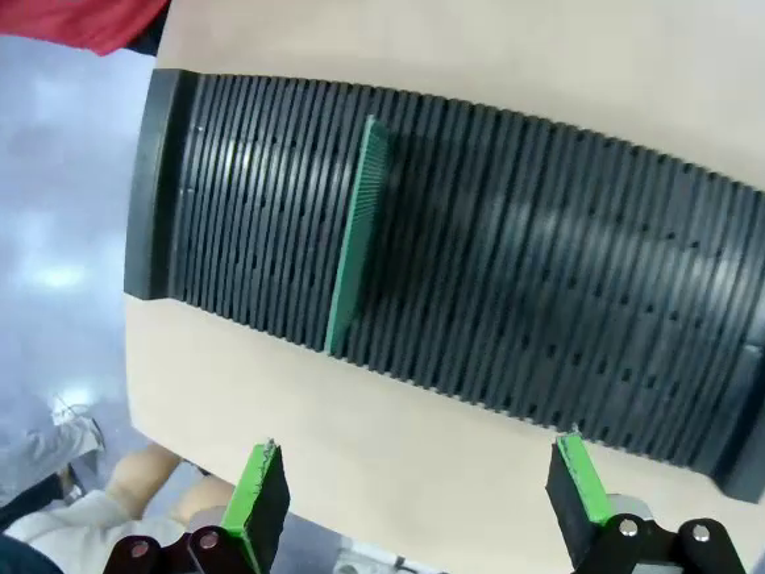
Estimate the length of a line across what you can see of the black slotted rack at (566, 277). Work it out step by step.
Physical size: about 17.7 cm
Edges: (431, 389), (522, 116)
Apparent size = sqrt((522 - 431)^2 + (389 - 116)^2) = 288 px
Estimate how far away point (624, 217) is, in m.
0.247
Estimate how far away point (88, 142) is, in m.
1.434
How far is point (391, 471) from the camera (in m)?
0.344
